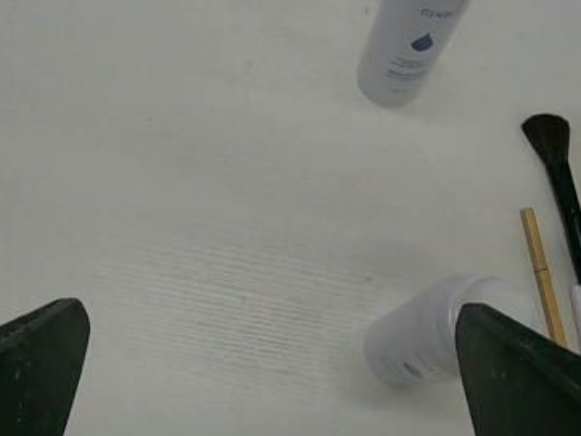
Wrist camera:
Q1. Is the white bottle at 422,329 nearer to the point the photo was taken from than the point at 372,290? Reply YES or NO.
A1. YES.

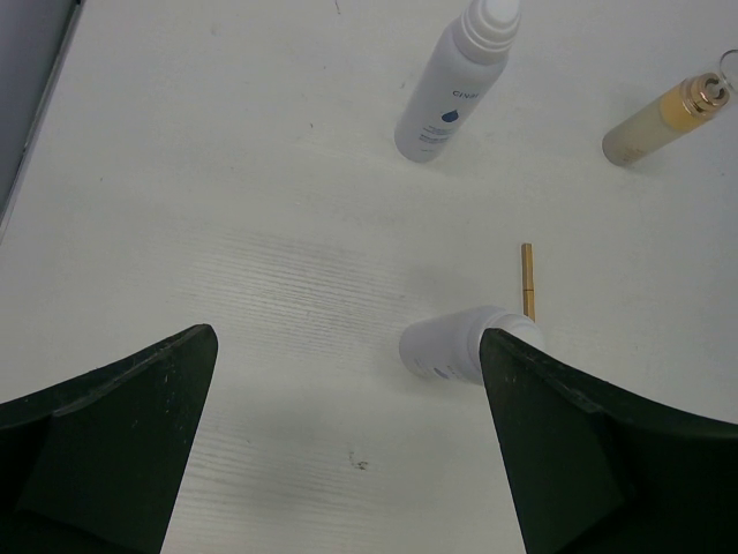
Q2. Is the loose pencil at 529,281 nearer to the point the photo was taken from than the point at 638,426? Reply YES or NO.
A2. NO.

